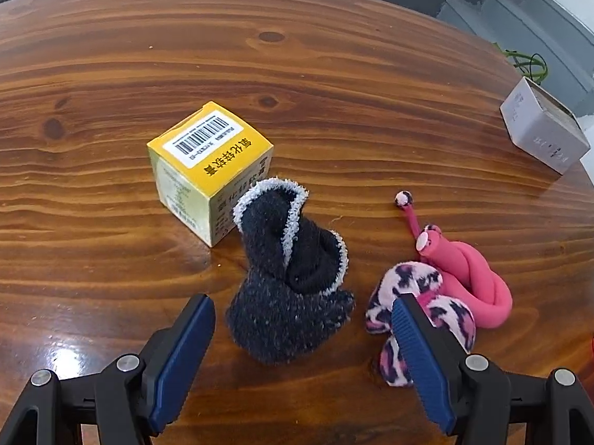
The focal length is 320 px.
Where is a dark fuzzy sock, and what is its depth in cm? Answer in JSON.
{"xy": [288, 281], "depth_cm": 12.2}
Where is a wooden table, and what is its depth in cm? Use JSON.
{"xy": [36, 160], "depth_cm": 16.8}
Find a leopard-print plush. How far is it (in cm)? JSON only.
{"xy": [452, 318], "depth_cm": 13.7}
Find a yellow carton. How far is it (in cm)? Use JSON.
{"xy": [209, 168], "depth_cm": 13.6}
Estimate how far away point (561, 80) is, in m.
0.923
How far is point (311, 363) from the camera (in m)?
0.152
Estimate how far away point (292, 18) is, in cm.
33.3
